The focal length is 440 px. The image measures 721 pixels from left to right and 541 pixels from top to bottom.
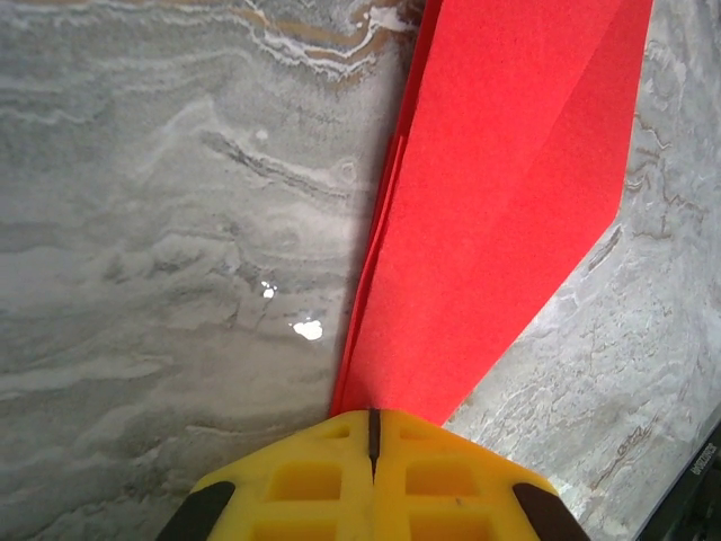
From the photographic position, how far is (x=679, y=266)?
21.0cm

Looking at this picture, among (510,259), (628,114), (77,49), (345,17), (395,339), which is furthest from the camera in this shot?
(628,114)

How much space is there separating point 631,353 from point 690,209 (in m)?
0.074

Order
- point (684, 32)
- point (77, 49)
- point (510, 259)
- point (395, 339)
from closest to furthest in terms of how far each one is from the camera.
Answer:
point (77, 49)
point (395, 339)
point (510, 259)
point (684, 32)

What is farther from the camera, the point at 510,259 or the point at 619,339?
the point at 619,339

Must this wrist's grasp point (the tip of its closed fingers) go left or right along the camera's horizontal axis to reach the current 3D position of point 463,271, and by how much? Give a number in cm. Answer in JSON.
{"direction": "right", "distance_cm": 2.1}

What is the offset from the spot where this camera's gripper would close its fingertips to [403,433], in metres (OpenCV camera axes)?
(0.006, -0.006, -0.013)

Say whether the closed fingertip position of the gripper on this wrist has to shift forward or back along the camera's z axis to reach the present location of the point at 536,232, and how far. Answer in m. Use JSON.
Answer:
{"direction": "forward", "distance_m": 0.025}

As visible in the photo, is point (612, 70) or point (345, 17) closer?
point (345, 17)

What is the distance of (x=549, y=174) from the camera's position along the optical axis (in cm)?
11.5

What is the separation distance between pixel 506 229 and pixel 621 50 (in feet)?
0.220

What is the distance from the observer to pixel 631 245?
0.547 ft

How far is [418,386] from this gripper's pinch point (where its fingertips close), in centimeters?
1.6

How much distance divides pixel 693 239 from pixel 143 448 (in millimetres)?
247

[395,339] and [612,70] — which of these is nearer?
[395,339]

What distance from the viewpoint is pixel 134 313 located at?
61mm

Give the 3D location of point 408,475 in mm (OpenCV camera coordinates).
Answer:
(7, 32, 69)

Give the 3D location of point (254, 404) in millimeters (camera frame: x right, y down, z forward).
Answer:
(-19, 23, 76)

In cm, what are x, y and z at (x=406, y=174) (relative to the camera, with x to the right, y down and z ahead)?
(0.8, -1.8, 8.4)

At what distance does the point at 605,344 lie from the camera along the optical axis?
0.560 feet

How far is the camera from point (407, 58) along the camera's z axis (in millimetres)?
81

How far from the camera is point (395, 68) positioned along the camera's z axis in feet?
0.263

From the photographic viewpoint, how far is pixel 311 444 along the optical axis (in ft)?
0.244

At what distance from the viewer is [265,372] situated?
7.6 centimetres

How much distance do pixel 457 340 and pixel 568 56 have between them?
75 millimetres

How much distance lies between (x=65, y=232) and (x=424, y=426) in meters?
0.064
